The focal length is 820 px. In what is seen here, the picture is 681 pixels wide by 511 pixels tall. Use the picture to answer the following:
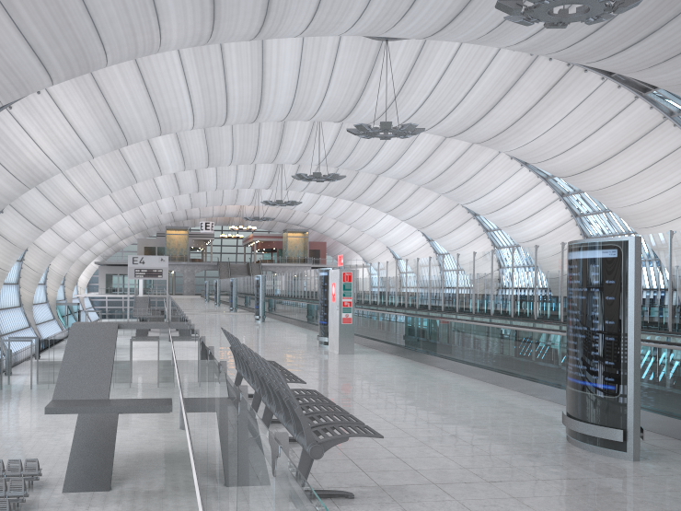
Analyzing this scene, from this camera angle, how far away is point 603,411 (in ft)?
23.2

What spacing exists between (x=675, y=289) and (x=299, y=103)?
127 ft

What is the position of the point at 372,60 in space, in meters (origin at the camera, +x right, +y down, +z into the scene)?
(1.69, -10.45, 44.22)

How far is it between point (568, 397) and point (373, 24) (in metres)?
27.3

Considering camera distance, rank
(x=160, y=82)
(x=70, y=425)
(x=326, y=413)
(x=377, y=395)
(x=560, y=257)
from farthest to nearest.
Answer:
(x=160, y=82), (x=70, y=425), (x=560, y=257), (x=377, y=395), (x=326, y=413)

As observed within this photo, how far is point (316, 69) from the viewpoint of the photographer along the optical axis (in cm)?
4439

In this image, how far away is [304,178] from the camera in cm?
5884

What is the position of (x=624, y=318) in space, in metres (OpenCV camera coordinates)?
(2.39, 0.53, 6.94)

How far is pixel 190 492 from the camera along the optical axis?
24994 mm

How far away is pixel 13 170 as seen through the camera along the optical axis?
43.6 m

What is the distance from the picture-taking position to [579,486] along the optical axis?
19.5 feet

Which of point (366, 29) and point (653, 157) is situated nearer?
point (366, 29)

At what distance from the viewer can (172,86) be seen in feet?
142

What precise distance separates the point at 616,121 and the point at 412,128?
14.5 meters

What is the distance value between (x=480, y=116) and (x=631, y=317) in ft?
143

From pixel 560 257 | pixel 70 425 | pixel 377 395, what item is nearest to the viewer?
pixel 377 395

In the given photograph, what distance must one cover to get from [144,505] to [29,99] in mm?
24520

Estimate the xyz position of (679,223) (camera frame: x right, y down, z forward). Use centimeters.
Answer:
(2152, -202, 5268)

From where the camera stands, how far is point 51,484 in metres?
25.6

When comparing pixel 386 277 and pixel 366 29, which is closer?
pixel 386 277

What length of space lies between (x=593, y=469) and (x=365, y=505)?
221 centimetres

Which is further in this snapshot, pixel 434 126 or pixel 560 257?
pixel 434 126

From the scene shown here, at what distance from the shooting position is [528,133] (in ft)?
165
